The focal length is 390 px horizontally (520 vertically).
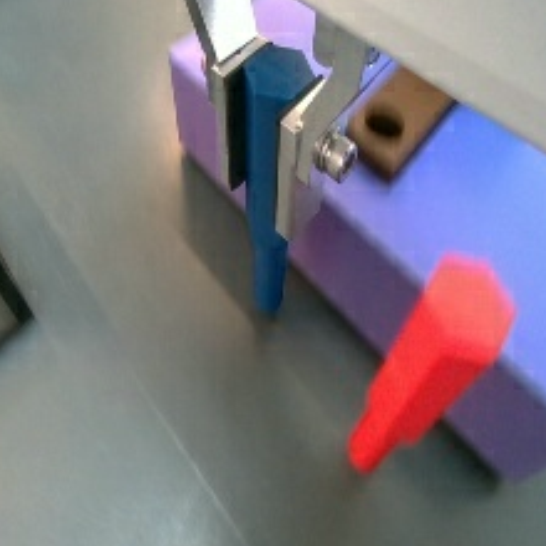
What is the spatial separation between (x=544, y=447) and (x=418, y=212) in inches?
3.25

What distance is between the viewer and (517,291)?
160 mm

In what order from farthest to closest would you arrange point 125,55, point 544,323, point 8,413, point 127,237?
point 125,55, point 127,237, point 8,413, point 544,323

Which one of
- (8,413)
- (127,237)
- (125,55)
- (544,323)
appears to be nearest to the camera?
(544,323)

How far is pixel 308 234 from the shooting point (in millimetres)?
197

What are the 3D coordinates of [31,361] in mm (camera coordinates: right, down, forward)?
(-122, 33, 186)

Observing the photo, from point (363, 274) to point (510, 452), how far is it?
8.0 cm

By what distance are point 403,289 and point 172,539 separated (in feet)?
0.41

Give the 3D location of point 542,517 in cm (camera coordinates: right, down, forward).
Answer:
(11.8, 8.0, 17.7)

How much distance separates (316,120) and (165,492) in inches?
5.23

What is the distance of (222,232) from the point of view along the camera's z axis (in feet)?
0.75

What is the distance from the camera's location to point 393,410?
0.419ft

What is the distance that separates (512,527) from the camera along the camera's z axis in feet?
0.57

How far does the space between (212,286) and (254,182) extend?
0.08 m

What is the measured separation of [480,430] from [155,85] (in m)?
0.26

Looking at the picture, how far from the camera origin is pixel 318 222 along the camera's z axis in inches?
7.35

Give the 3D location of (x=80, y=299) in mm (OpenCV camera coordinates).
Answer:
(-104, 11, 203)

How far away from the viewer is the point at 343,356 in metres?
0.20

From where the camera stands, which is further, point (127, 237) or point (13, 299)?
point (127, 237)

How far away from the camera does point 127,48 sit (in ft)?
0.99

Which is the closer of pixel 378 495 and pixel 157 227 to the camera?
pixel 378 495

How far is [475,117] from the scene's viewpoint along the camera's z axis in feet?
0.68

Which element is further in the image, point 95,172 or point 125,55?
point 125,55
